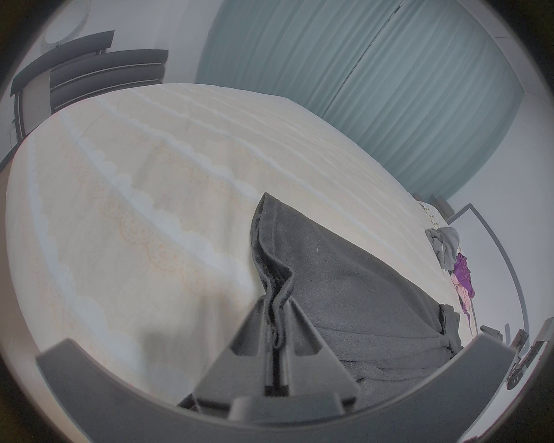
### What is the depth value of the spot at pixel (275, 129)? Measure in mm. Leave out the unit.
298

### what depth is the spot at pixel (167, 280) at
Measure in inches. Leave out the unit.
2.8

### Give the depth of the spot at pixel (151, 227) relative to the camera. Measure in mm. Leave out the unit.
84

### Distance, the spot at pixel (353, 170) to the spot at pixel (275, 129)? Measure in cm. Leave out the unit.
24.0

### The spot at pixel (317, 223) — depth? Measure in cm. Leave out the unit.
15.9

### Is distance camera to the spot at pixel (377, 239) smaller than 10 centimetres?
No.

